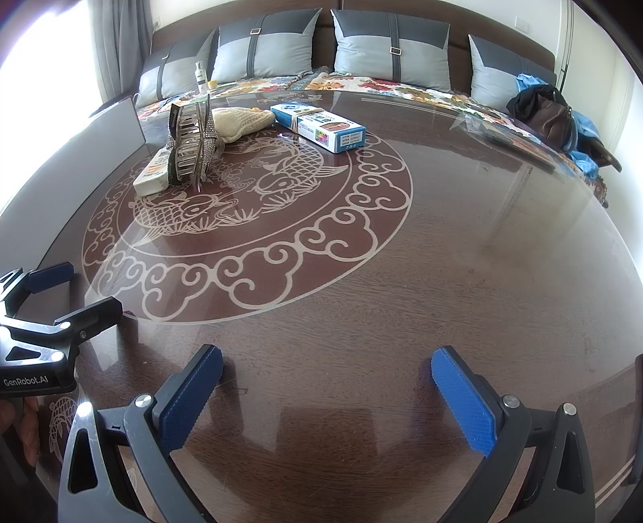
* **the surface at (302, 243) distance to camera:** 6.1 in
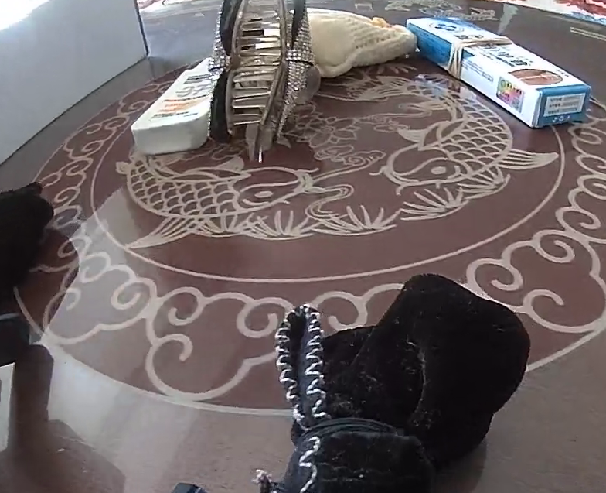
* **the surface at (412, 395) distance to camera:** 3.6 in
